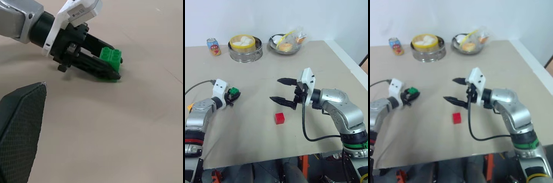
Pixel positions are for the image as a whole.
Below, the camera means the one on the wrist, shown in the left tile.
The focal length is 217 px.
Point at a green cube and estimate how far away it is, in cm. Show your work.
Location: (111, 56)
Endpoints: (99, 56), (120, 61)
Apparent size = sqrt((120 - 99)^2 + (61 - 56)^2) = 22 px
True size: about 3.1 cm
Distance = focal length * true size / apparent size = 217 * 3.1 / 22 = 30.6 cm
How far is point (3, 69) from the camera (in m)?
0.308
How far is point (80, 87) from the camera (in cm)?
29.8
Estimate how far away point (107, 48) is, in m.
0.318
